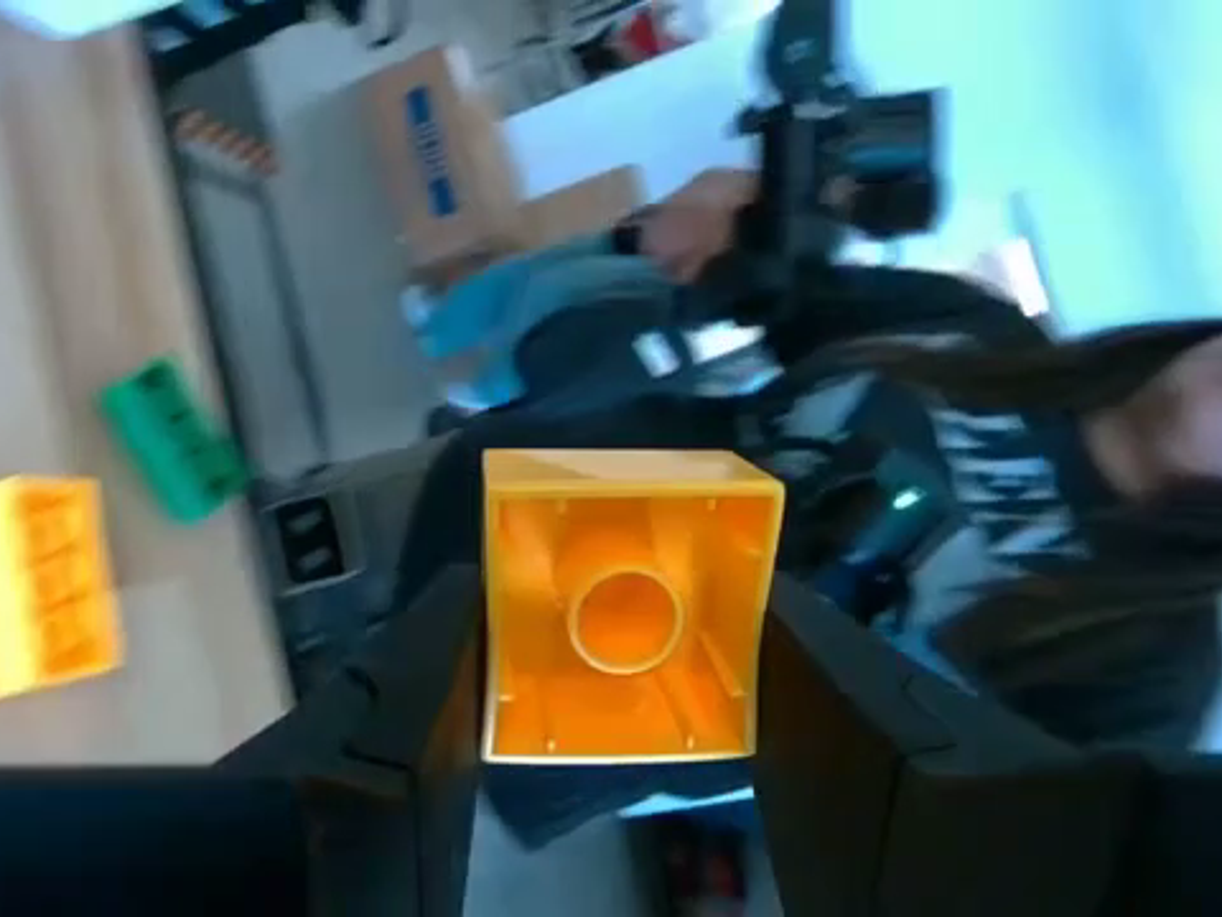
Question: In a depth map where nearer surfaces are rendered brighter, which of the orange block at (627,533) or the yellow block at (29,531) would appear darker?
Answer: The yellow block

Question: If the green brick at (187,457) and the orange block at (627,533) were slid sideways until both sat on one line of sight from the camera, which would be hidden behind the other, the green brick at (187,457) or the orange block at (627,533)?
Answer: The green brick

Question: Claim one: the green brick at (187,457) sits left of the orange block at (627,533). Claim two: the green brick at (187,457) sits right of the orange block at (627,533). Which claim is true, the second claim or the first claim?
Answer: The first claim

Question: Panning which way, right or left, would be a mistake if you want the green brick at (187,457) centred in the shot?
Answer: Right

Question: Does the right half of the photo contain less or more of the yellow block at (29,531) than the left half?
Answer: Less

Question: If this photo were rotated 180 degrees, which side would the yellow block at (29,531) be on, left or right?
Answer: Right

